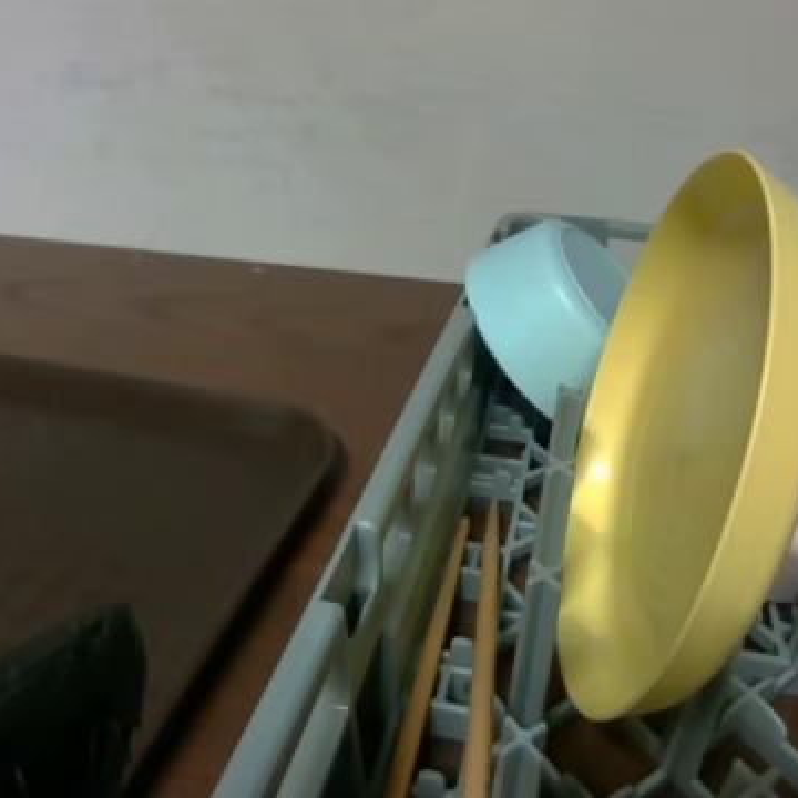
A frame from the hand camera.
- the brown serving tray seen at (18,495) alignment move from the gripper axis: 0.233 metres left, 0.122 metres down.
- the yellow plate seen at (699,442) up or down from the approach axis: Down.
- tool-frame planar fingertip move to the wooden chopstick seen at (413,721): 0.025 metres left, 0.136 metres down.
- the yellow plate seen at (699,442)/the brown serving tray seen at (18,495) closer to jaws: The yellow plate.
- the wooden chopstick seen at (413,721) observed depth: 0.249 metres.
